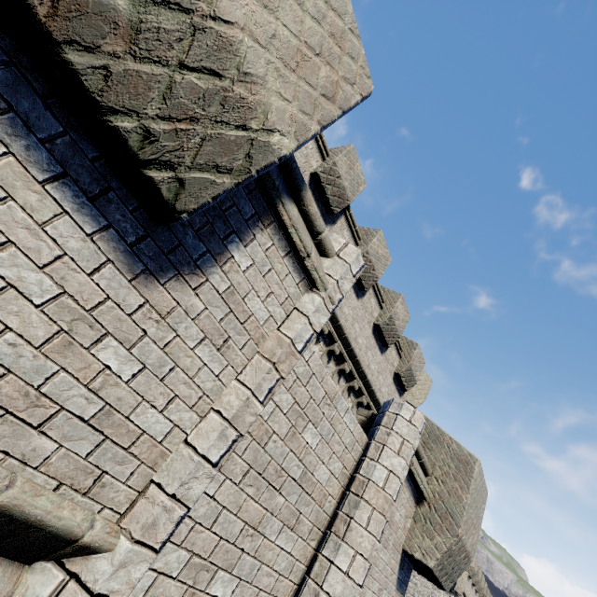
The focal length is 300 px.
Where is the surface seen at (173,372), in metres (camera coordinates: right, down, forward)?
(-0.74, 0.44, 1.78)

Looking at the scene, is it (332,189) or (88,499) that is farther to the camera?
(332,189)

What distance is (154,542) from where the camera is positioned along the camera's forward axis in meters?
1.67

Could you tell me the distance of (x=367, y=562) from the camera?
11.4 feet

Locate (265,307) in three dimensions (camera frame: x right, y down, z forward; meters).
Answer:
(-0.25, 0.07, 2.26)

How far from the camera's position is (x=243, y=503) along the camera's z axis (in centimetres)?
279

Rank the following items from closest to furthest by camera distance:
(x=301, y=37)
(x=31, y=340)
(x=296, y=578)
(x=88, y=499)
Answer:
(x=31, y=340)
(x=88, y=499)
(x=301, y=37)
(x=296, y=578)

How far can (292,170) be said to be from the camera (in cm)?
239

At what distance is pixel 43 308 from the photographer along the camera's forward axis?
1.34 meters

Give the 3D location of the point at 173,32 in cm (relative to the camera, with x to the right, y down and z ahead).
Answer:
(-52, -112, 125)

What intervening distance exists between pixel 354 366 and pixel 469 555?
6331 mm

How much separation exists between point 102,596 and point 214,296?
1.63 m

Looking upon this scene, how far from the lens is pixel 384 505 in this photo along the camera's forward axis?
3.75 meters

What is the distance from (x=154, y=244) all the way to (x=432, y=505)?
560 centimetres

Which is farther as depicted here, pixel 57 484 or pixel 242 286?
pixel 242 286

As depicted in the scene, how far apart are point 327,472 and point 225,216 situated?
11.0ft

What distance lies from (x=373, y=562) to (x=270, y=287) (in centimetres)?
396

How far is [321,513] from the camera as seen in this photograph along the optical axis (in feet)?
12.1

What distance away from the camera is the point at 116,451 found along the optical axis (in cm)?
158

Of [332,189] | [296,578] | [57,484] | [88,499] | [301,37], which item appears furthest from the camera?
[332,189]

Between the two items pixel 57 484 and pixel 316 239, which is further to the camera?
pixel 316 239

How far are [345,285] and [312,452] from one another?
80.8 inches

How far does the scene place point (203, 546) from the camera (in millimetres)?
2514
